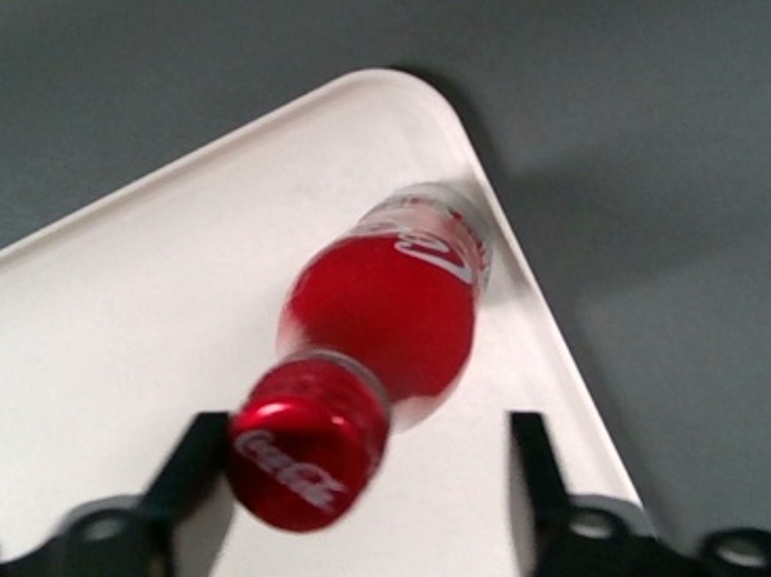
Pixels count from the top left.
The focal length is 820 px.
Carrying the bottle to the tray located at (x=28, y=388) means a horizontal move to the left in the frame.
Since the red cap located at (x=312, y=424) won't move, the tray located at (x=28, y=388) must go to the right in the image to meet it.
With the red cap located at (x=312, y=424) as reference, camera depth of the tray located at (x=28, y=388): farther.
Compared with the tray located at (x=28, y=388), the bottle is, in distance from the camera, closer.
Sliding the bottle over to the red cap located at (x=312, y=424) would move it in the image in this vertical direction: down.
